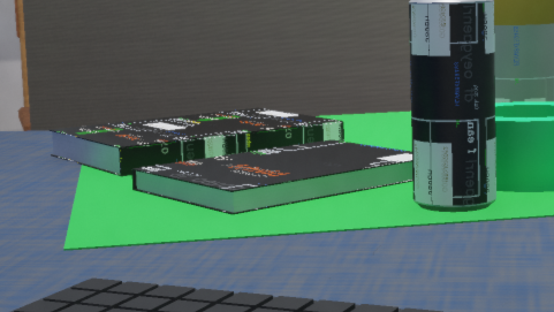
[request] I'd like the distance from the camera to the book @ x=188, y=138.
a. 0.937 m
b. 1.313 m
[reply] a
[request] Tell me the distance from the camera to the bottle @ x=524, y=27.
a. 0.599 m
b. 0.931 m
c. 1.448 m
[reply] b
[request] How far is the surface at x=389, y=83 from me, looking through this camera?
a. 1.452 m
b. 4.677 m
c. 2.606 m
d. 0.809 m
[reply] a
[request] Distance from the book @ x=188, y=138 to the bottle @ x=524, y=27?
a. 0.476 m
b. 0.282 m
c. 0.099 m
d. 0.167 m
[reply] b
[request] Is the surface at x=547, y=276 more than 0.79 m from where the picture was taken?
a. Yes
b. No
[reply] b
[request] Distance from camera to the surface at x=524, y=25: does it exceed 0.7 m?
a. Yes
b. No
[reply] a
